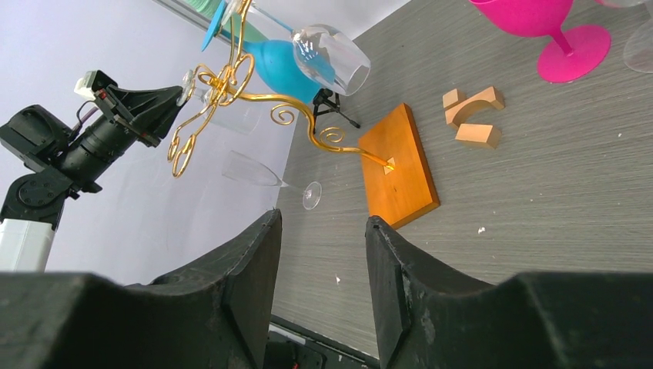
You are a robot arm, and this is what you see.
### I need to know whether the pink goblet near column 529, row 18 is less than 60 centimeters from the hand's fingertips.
Yes

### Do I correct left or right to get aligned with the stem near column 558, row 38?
Right

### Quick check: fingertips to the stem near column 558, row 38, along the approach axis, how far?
11.3 inches

